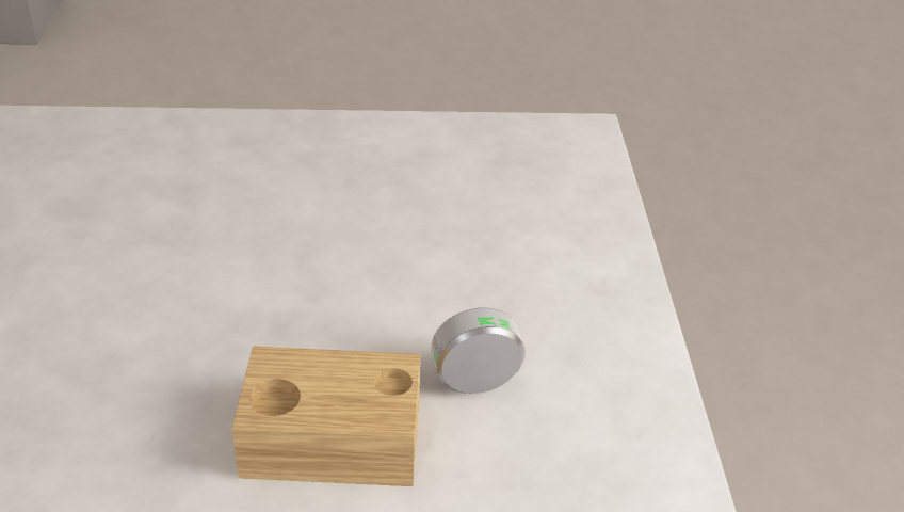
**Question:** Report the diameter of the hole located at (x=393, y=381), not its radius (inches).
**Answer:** 1.3

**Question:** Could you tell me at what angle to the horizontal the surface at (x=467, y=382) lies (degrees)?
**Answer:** 90

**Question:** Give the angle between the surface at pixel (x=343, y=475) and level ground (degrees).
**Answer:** 90

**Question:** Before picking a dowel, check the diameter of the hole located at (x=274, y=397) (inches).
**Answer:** 1.7

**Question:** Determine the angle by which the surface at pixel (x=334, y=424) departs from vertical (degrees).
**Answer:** 90

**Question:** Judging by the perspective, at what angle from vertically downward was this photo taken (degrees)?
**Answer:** 51

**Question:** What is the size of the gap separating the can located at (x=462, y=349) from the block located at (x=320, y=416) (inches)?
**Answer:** 0.6

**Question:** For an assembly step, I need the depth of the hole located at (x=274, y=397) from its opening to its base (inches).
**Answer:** 0.8

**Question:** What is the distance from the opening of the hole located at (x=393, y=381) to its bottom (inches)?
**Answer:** 0.5

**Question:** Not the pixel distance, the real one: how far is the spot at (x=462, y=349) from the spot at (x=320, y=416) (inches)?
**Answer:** 5.9

